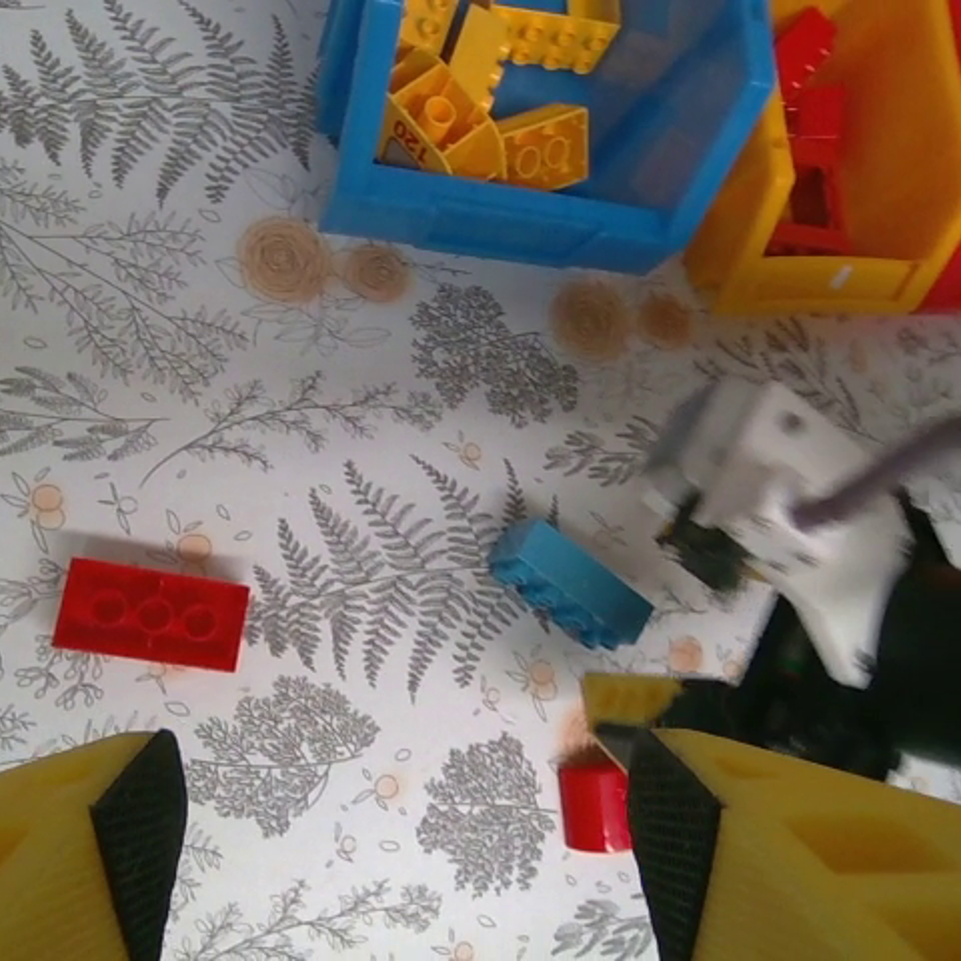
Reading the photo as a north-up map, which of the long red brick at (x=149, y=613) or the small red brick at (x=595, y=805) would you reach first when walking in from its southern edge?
The small red brick.
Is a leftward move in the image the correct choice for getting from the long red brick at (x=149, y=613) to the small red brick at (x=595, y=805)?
No.
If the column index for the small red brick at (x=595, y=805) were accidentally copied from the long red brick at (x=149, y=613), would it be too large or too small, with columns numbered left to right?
Too small.
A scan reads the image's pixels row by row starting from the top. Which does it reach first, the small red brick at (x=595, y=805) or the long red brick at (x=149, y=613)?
The long red brick.
